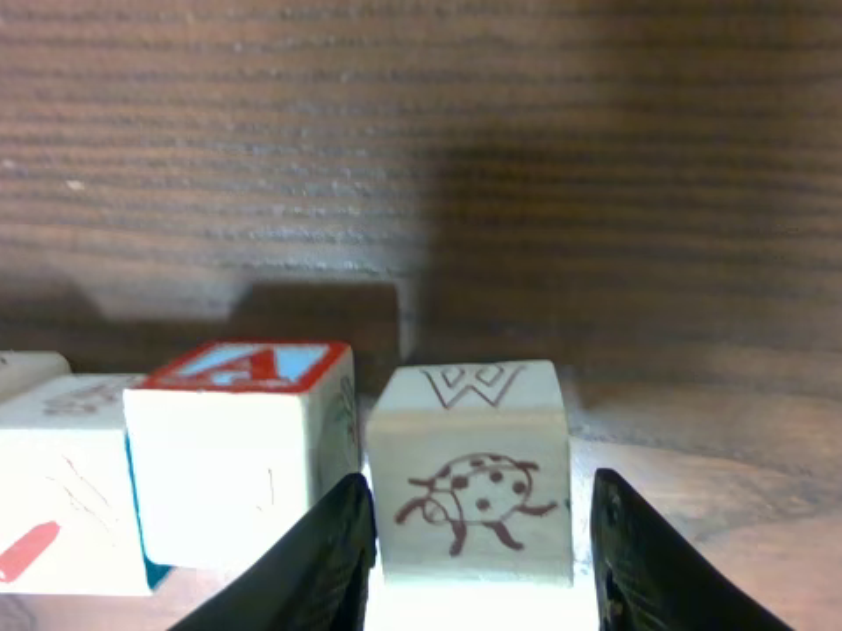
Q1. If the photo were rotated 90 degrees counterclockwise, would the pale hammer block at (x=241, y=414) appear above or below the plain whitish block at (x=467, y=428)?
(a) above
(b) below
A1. (b)

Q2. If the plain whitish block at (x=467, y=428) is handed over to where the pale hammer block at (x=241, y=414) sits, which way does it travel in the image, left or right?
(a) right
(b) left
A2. (b)

